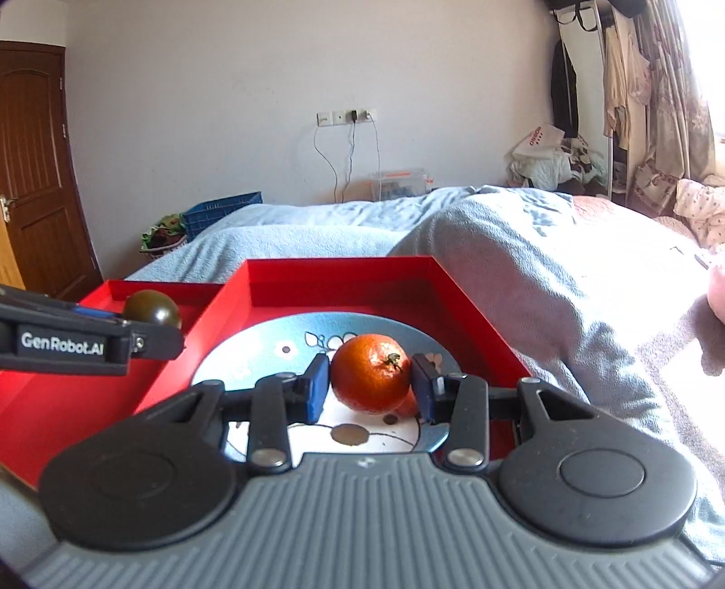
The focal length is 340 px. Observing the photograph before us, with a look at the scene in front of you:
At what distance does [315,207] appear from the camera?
1083 mm

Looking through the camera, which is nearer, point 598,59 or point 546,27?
point 598,59

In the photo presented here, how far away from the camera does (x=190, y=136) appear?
1825 mm

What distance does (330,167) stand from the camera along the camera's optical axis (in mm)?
2004

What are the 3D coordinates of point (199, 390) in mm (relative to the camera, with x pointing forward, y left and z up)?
(82, 47, -31)

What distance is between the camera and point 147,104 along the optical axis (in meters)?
1.683

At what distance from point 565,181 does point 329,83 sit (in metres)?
1.623

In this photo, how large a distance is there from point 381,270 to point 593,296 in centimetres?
27.7

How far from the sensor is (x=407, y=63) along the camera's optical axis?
5.805ft

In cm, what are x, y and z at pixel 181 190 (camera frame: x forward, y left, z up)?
(195.7, 125.5, 60.3)

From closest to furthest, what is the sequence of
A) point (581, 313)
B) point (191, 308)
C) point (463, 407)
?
point (463, 407) → point (581, 313) → point (191, 308)

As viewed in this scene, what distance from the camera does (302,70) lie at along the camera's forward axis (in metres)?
1.744

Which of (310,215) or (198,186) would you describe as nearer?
(310,215)

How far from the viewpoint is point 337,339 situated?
1.070 ft

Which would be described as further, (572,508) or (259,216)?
(259,216)

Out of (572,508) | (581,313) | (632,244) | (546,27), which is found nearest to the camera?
(572,508)

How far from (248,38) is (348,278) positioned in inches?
80.93

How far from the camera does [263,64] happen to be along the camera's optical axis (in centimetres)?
169.6

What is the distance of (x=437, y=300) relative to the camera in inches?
15.17

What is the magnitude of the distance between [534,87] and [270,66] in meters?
1.758

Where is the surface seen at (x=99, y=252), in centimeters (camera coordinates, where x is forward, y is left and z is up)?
(204.9, 215.3, 21.8)

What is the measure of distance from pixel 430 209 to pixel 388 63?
1.322 m

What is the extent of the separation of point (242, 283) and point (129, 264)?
242.5 cm
